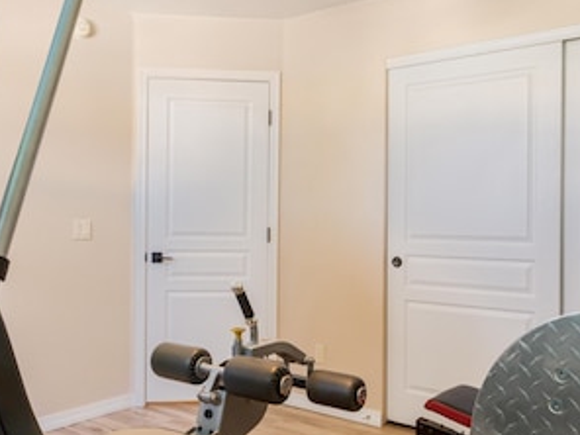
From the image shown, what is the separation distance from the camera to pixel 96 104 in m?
3.55

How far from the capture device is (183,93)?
3766 millimetres

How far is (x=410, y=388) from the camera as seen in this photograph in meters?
3.35

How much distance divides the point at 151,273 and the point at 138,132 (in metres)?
0.90

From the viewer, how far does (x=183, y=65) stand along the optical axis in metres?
3.78

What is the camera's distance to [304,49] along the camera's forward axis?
3.80m

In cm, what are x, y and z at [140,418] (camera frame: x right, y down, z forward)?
(-89, 119, 344)

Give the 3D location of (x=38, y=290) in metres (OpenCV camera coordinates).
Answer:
(-1.40, 0.41, 3.23)

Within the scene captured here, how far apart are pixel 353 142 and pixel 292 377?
2.51 meters

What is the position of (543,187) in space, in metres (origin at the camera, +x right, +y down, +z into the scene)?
(1.26, -0.15, 2.98)

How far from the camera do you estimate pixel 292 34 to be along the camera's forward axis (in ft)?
12.6

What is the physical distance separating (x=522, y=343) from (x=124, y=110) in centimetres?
350

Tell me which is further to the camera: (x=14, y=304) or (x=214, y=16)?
(x=214, y=16)

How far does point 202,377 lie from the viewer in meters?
1.40

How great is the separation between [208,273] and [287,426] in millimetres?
1057

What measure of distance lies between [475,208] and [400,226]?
43 cm

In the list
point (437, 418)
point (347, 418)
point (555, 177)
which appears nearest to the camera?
point (437, 418)

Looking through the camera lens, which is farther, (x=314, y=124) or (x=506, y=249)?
(x=314, y=124)

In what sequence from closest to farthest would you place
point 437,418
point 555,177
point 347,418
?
point 437,418 < point 555,177 < point 347,418

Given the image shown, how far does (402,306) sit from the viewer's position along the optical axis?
340cm

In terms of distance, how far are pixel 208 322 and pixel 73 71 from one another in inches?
68.3

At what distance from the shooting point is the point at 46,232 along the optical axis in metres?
3.28

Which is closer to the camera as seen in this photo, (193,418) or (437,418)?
(437,418)
